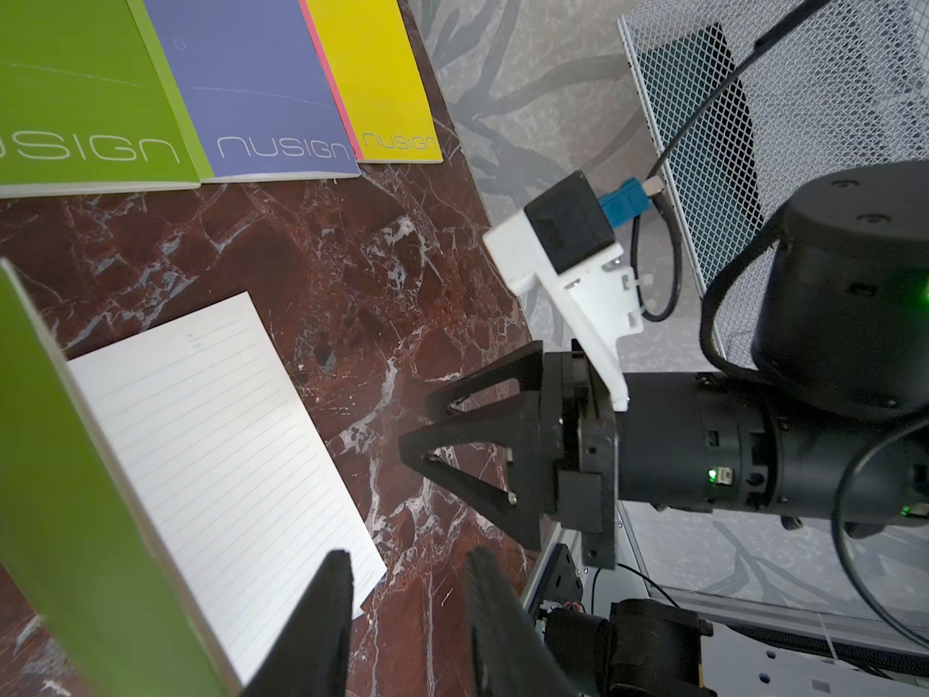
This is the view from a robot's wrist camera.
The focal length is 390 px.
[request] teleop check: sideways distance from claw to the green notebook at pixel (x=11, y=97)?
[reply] Left by 19.0 centimeters.
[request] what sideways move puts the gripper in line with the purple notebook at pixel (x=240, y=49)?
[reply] Left by 12.4 centimeters.
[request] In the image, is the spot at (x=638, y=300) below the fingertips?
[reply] No.
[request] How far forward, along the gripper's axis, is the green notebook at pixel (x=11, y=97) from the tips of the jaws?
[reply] 15.4 centimeters.
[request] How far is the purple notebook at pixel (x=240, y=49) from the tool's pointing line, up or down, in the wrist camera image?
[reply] Up by 14.1 centimeters.
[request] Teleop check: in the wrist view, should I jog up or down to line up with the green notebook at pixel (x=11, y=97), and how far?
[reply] Up by 10.4 centimeters.
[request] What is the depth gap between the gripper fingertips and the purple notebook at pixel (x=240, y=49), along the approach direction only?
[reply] 28.3 centimeters.
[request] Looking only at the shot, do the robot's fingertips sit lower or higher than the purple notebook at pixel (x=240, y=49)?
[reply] Lower.
